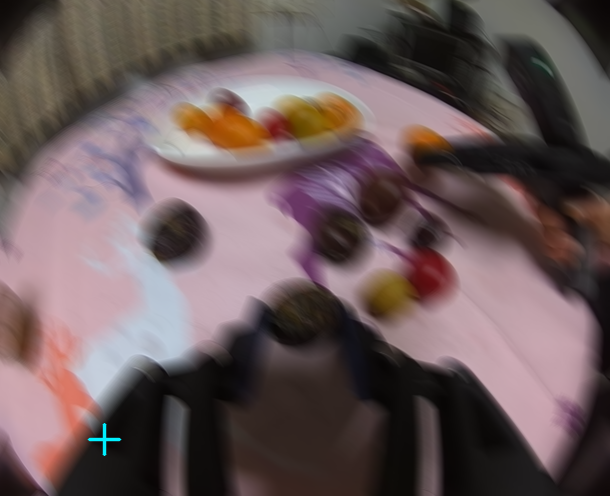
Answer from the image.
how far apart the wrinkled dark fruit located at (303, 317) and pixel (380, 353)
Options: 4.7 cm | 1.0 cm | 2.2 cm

4.7 cm

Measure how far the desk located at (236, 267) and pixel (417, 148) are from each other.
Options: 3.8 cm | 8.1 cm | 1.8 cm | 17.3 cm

17.3 cm

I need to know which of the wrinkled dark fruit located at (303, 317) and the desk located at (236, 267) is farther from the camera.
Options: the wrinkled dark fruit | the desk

the desk

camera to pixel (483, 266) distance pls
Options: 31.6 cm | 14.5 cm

14.5 cm

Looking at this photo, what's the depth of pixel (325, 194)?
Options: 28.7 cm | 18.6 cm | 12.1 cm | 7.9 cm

18.6 cm

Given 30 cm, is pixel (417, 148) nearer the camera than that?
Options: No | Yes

Yes

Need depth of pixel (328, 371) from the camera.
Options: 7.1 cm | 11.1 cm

11.1 cm

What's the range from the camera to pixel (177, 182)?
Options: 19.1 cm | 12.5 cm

19.1 cm

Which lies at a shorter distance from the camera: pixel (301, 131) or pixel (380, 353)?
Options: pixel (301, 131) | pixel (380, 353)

pixel (380, 353)

